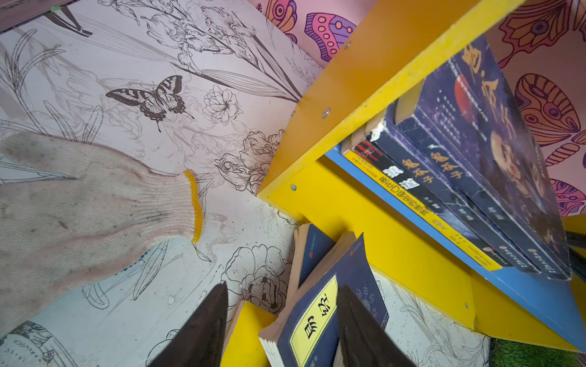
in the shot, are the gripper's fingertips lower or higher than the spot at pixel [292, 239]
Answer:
lower
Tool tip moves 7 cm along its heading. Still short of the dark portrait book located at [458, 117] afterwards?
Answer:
yep
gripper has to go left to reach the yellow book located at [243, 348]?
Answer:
yep
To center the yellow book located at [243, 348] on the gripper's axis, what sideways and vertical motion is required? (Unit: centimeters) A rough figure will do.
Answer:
4 cm to the left / 14 cm down
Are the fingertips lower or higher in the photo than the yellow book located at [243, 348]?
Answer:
higher
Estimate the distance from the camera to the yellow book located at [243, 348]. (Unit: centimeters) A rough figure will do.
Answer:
20 cm
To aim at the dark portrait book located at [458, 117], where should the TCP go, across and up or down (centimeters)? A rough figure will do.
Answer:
13 cm to the right / 6 cm up
